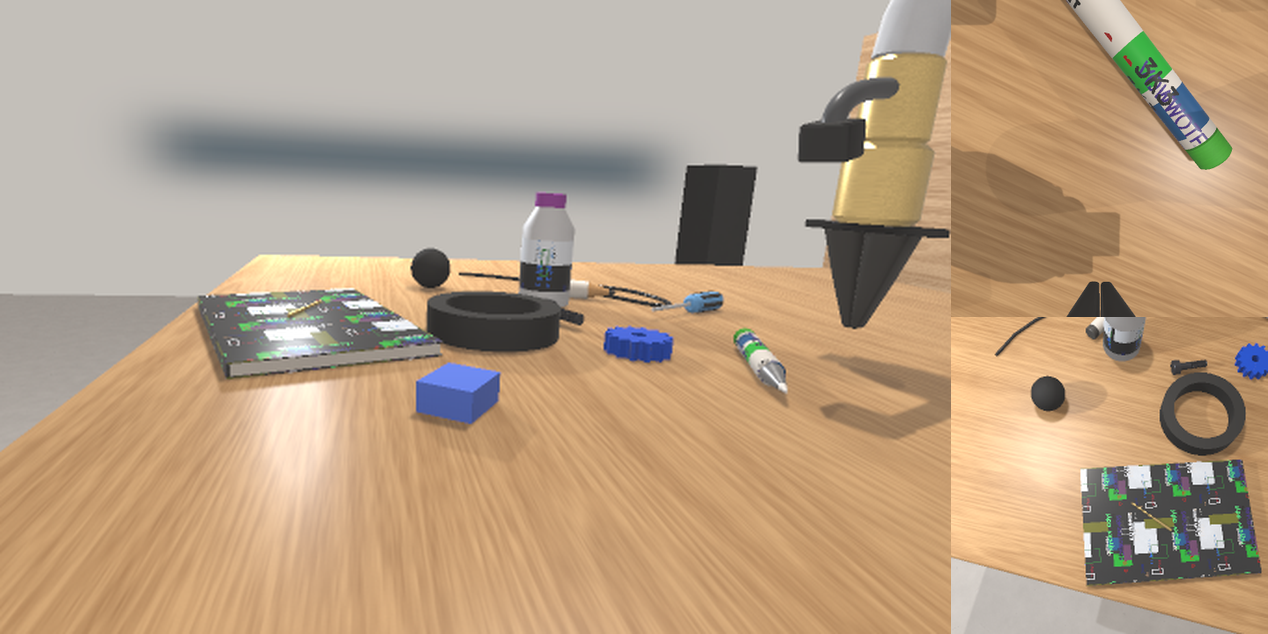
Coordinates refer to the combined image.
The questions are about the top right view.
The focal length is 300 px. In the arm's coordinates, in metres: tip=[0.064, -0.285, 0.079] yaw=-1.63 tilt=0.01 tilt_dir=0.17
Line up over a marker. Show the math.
Marker: at (1154, 79)
Where the gripper would land: (1099, 266)
Error right in the image ≈ 0.021 m
Error up in the image ≈ 0.093 m
Image right, in the arm's axes = (cos(yaw), sin(yaw)) = (cos(-1.63), sin(-1.63)) = (-0.059, -0.998)
Image up, in the arm's axes = (-sin(yaw), cos(yaw)) = (0.998, -0.059)
Move = error right × image right + error up × image up = 0.021 × (-0.059, -0.998) + 0.093 × (0.998, -0.059) = (0.092, -0.026) m
Target = tip + move = (0.064, -0.285) + (0.092, -0.026) = (0.156, -0.311) m
Distance to move = √(0.092² + (-0.026)²) = 0.096 m
Lined up before the move (within 0.02 m)? 0.096 ≥ 0.02, so no
